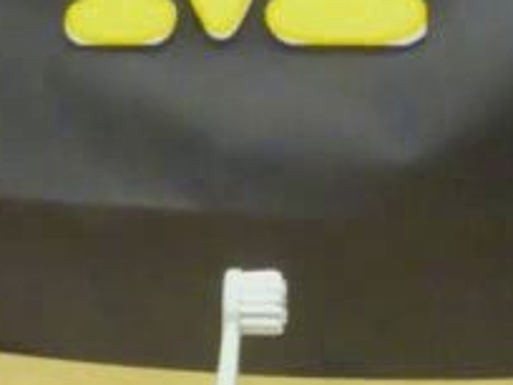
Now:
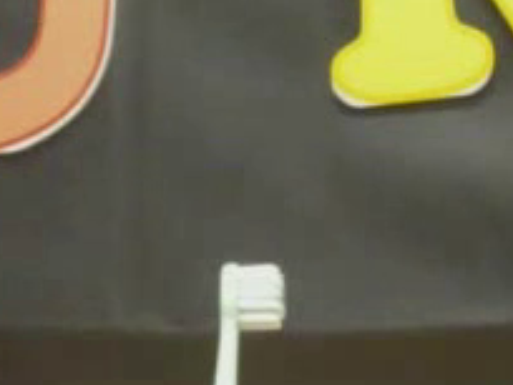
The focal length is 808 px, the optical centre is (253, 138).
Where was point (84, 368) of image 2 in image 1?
out of view
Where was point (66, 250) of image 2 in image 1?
out of view
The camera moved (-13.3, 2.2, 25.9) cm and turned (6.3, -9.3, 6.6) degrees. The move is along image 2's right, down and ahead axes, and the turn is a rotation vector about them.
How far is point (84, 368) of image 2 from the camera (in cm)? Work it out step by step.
Match in image 1: out of view, so can't triangulate
Estimated depth: about 62.0 cm
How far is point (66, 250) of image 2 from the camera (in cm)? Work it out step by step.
Match in image 1: out of view, so can't triangulate
Estimated depth: about 63.8 cm
